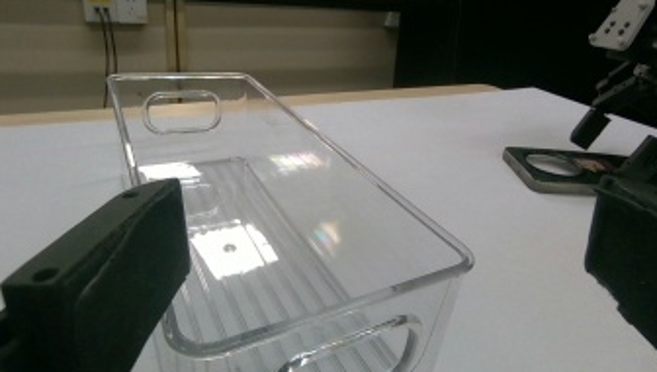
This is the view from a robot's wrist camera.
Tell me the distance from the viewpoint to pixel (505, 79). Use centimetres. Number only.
154.2

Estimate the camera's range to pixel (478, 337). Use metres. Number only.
0.212

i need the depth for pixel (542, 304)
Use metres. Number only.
0.237

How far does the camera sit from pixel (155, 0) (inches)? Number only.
53.7

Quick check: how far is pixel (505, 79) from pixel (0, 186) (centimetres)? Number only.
157.7

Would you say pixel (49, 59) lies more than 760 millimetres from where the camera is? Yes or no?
Yes.

